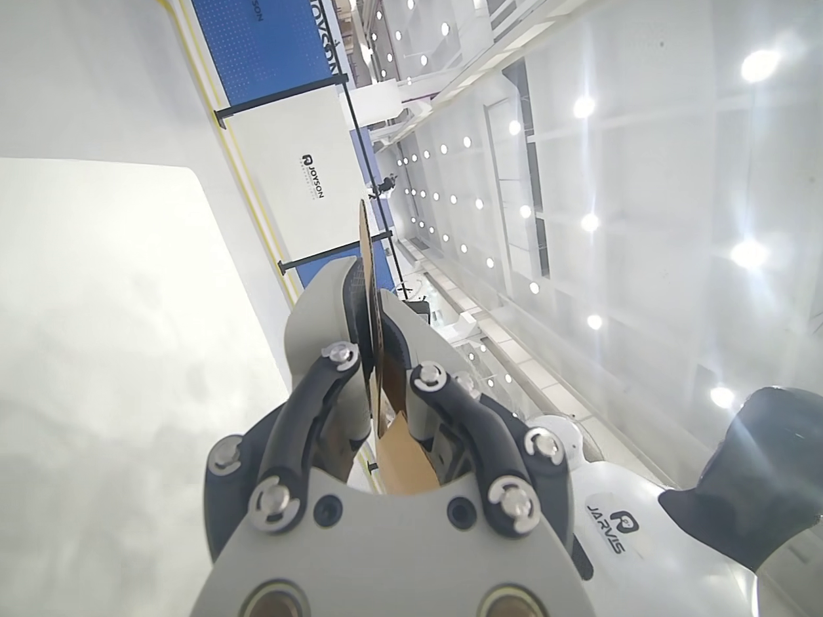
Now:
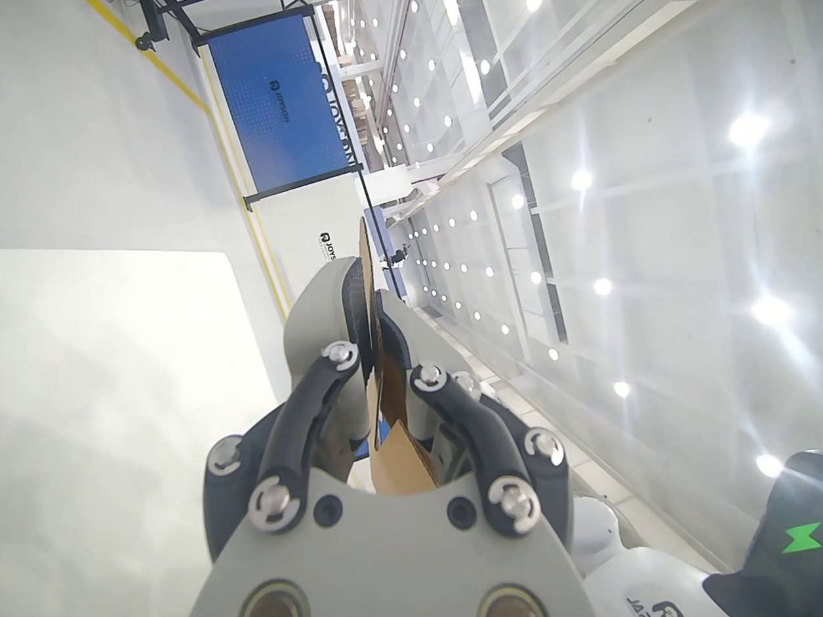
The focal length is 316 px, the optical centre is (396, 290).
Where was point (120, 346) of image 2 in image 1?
[80, 266]
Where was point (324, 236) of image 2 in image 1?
[307, 158]
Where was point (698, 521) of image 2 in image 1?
[649, 441]
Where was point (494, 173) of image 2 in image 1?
[492, 94]
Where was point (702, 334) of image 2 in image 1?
[679, 273]
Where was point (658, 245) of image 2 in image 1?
[650, 182]
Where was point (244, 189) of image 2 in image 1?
[214, 101]
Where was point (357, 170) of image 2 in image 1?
[342, 83]
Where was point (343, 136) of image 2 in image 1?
[325, 42]
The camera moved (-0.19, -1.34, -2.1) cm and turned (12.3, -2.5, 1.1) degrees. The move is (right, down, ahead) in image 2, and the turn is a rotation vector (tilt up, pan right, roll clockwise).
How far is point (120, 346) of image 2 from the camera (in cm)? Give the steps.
Match in image 1: (80, 266)
Lens distortion: too large to triangulate
Depth by eye ≈ 32.4 cm
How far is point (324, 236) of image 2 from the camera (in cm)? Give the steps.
Match in image 1: (307, 158)
Lens distortion: small
Without the rotation = (307, 158) rotated by (-12.3, 2.5, -1.1) degrees = (325, 235)
Shift in x = 325 - 324 = 1 px, too small to triangulate
Depth by eye ≈ 309.2 cm
